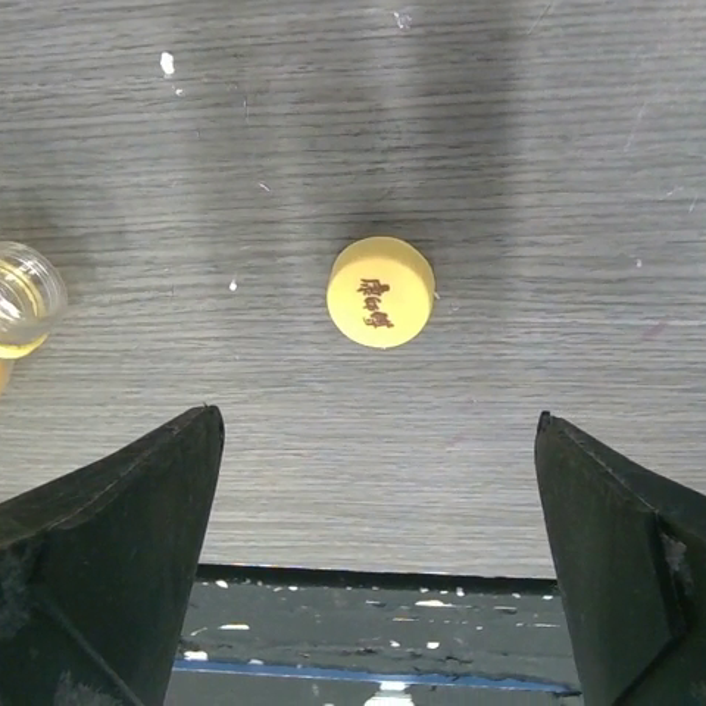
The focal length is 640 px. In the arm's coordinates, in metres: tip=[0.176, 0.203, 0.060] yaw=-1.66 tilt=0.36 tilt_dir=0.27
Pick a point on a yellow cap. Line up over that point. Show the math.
Yellow cap: pixel (381, 286)
Spot straight below the gripper: (394, 345)
Error right in the picture: about -0.004 m
Error up in the picture: about 0.019 m
Picture right, in the arm's axes = (cos(yaw), sin(yaw)) = (cos(-1.66), sin(-1.66)) = (-0.089, -0.996)
Picture up, in the arm's axes = (-sin(yaw), cos(yaw)) = (0.996, -0.089)
Move = error right * picture right + error up * picture up = -0.004 * (-0.089, -0.996) + 0.019 * (0.996, -0.089) = (0.019, 0.002) m
Target = tip + move = (0.176, 0.203) + (0.019, 0.002) = (0.195, 0.205) m
Length of the move = sqrt(0.019^2 + 0.002^2) = 0.019 m
Lined up before moving (within 0.02 m)? 0.019 < 0.02, so yes
